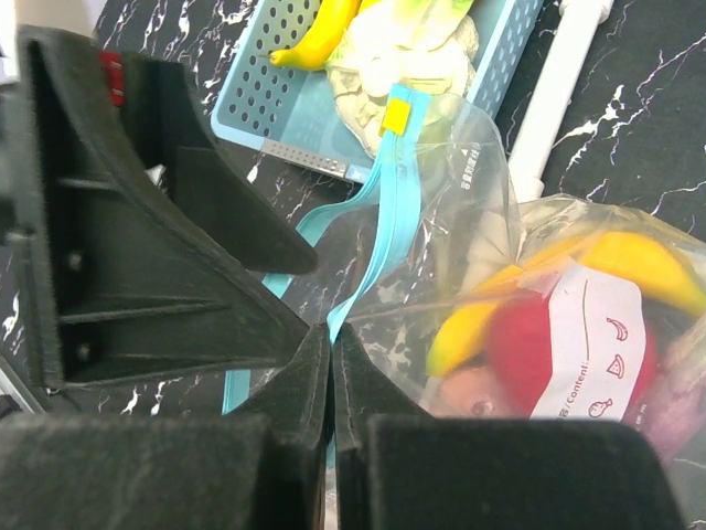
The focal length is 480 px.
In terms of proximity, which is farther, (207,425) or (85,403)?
(85,403)

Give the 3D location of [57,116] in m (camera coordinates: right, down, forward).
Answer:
(-0.079, -0.040, 0.124)

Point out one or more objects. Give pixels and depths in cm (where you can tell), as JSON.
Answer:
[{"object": "zipper strip", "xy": [388, 209]}, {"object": "white-green cabbage", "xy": [399, 55], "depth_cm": 33.1}]

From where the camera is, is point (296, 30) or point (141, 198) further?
point (296, 30)

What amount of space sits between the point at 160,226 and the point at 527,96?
32.2 centimetres

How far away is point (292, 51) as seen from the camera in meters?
0.416

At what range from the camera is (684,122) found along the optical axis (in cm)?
32.2

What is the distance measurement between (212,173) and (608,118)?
28.0cm

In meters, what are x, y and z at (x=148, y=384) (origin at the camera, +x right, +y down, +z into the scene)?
(-0.213, 0.125, 0.488)

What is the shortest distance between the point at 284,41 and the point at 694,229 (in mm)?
351

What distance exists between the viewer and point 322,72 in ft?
1.493

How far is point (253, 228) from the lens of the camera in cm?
23.2

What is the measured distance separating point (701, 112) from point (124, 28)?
2.114 feet

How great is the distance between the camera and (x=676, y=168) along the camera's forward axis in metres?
0.319

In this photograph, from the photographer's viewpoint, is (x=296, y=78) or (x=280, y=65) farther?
(x=296, y=78)

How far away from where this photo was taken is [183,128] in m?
0.225

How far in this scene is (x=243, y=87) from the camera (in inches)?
16.06

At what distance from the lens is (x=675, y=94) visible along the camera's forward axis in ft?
1.075
